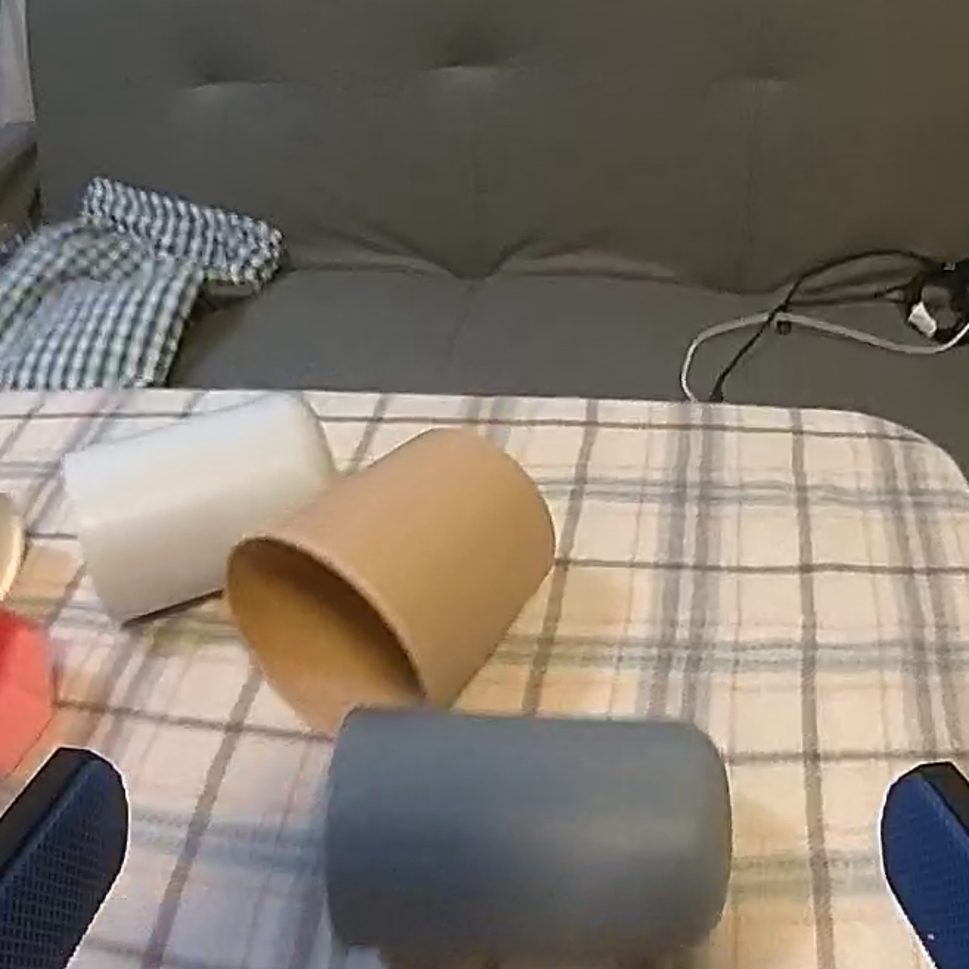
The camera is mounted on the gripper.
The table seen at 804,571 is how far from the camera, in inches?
~14.2 in
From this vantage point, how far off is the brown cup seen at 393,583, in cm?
~25.7 cm
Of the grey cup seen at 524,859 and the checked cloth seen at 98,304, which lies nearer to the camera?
the grey cup
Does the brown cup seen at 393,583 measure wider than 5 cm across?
yes
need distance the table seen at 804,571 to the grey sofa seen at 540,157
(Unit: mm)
~678 mm
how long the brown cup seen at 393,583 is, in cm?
~11.7 cm
